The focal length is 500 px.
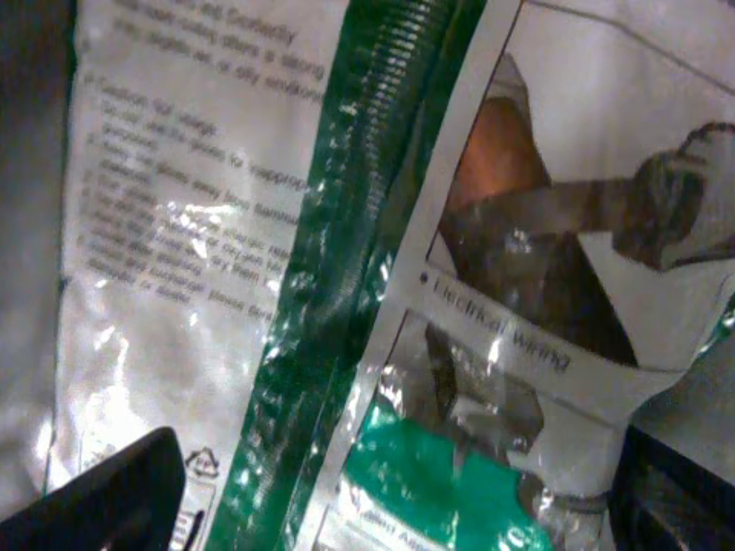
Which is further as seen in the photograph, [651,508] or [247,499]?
[247,499]

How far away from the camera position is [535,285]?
0.08m

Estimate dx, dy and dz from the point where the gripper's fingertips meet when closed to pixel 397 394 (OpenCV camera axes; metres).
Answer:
(0.001, -0.013, -0.006)

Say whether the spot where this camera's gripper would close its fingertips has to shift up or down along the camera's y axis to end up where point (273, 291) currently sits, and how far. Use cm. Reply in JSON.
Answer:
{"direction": "up", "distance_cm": 3.1}

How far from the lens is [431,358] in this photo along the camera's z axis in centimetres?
8.6

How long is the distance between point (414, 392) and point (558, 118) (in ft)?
0.17

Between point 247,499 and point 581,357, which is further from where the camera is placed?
point 247,499

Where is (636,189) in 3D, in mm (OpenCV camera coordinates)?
(39, -13, 70)

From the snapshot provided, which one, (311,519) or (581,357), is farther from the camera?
(311,519)

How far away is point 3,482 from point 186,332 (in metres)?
0.11

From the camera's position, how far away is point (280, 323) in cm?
9.6

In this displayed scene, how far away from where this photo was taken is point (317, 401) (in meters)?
0.10

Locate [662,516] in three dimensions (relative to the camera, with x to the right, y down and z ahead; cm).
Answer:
(4.5, 3.7, 7.2)

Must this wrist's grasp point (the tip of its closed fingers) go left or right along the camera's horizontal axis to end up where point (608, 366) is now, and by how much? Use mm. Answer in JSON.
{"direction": "right", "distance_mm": 33}

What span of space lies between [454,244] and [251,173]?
4.0cm

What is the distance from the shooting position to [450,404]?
3.38 inches

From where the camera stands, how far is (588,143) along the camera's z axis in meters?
0.07

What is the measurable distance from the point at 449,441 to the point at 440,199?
4.3 cm

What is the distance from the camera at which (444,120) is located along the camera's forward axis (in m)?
0.08

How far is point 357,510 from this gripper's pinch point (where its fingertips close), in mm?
15

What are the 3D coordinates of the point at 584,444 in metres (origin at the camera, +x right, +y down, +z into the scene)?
(0.036, 0.028, 0.081)

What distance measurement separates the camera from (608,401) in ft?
0.26

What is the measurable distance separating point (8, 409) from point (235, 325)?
0.330 feet

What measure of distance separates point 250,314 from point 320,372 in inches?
0.73

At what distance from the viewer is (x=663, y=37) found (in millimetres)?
64
